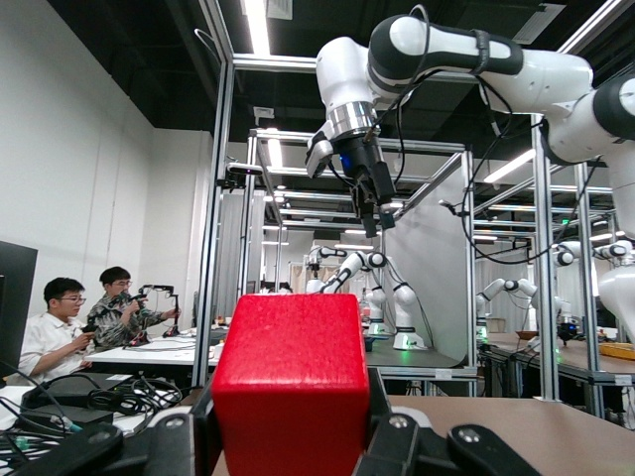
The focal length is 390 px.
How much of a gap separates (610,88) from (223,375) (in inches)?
33.16

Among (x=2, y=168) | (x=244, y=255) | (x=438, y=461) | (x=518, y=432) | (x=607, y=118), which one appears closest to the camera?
(x=438, y=461)

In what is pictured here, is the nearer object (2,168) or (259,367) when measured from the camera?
(259,367)

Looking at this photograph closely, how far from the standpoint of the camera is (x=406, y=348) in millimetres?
2576

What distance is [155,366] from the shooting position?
1897 mm

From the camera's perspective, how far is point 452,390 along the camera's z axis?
211.4cm

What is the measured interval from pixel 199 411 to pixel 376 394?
59 millimetres

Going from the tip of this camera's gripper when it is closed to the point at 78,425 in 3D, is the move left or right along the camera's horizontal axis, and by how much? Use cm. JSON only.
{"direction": "left", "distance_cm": 50.9}

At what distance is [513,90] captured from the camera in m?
0.735

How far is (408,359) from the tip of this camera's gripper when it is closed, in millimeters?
2198

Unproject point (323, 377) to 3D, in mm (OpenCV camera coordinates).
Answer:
(1, 41, 117)

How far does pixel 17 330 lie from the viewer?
0.958 metres

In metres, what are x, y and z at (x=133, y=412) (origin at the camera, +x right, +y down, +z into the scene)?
(-0.487, 0.442, 0.991)

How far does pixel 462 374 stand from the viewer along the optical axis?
76.92 inches

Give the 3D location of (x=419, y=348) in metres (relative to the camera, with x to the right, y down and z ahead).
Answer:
(0.666, 0.718, 2.592)

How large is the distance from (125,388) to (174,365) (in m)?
0.851

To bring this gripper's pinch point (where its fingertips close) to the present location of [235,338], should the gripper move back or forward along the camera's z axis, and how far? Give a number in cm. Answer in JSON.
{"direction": "back", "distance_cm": 3.3}

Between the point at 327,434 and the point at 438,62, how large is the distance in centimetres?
70.3

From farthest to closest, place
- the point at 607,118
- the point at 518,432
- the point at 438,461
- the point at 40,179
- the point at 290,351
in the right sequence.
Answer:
1. the point at 40,179
2. the point at 518,432
3. the point at 607,118
4. the point at 290,351
5. the point at 438,461

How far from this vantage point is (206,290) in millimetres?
1293

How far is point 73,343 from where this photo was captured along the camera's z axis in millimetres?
2437

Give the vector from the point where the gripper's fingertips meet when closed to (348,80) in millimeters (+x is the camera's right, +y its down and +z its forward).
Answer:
(65, -376, 580)

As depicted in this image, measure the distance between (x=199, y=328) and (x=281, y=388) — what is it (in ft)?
4.087

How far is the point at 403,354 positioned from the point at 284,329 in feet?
7.872

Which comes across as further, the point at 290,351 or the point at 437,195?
the point at 437,195

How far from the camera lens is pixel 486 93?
0.772m

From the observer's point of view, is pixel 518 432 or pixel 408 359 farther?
pixel 408 359
